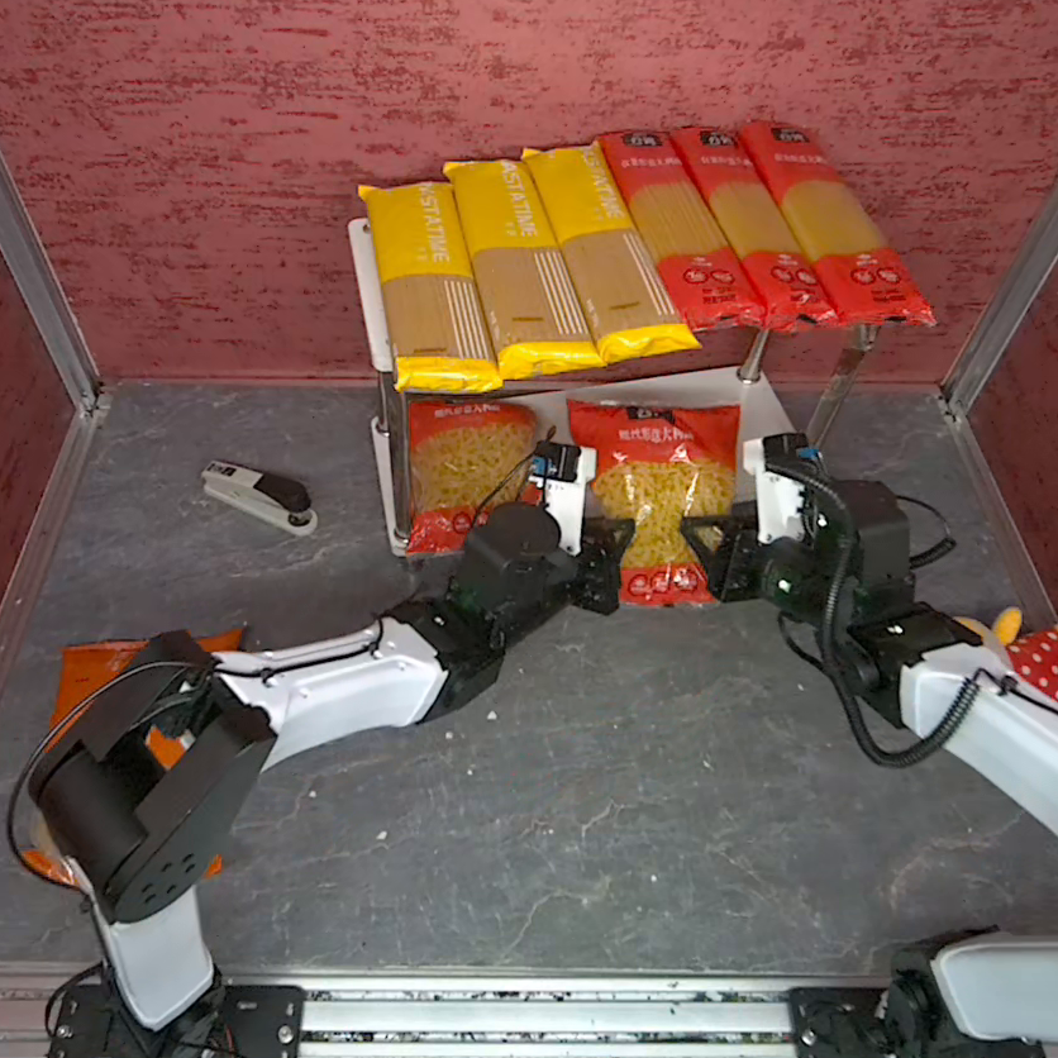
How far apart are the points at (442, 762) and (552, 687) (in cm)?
13.9
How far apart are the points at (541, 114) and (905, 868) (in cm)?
81.6
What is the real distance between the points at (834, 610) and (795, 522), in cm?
11.8
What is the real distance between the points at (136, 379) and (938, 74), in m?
1.030
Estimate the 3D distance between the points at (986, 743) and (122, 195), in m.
0.993
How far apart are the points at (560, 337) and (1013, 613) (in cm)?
57.3
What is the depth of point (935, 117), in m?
0.968
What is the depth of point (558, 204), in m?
0.880
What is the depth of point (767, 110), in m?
0.954
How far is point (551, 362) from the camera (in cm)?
74.8
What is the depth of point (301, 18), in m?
0.880
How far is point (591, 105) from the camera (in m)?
0.947
